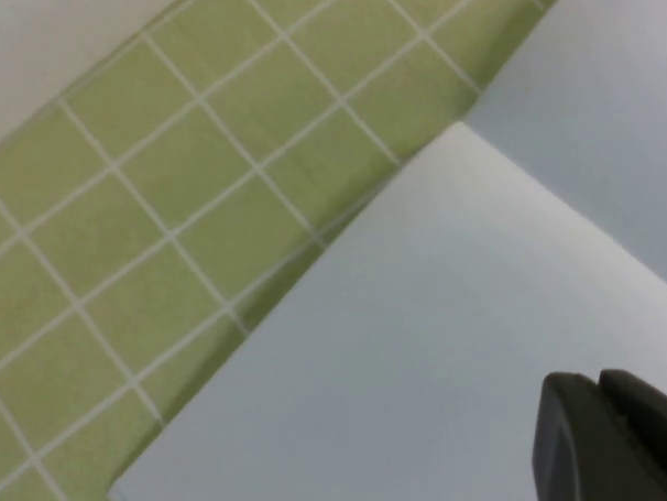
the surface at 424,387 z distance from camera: 26.8 cm
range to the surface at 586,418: 9.3 cm
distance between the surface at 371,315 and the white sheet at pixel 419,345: 2.3 cm
